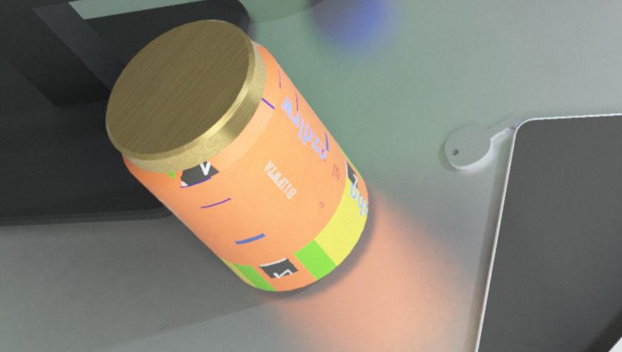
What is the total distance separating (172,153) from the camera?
1.554 ft

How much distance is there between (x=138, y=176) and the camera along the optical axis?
502mm

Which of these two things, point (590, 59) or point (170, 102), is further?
point (590, 59)

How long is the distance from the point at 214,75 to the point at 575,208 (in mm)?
184

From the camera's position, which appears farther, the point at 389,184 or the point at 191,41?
the point at 389,184

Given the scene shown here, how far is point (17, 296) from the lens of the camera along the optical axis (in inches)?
26.06

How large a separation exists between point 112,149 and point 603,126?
0.312 m

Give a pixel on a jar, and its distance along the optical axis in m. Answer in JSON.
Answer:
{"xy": [238, 155], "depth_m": 0.481}

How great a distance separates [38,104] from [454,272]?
1.145ft

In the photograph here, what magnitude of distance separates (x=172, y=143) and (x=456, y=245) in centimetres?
15.9

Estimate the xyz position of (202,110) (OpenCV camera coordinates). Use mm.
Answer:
(-49, -30, 479)

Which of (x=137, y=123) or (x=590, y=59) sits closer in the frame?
(x=137, y=123)

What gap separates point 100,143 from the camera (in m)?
0.690

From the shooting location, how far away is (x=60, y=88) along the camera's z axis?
0.712 meters

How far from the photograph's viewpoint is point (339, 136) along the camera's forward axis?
0.616 meters

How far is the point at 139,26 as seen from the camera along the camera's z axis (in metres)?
0.740

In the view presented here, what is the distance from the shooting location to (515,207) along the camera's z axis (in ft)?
1.733

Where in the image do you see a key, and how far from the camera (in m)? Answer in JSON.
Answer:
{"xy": [475, 143], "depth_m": 0.566}

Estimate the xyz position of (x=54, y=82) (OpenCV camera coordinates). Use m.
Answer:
(-0.170, -0.062, 0.707)
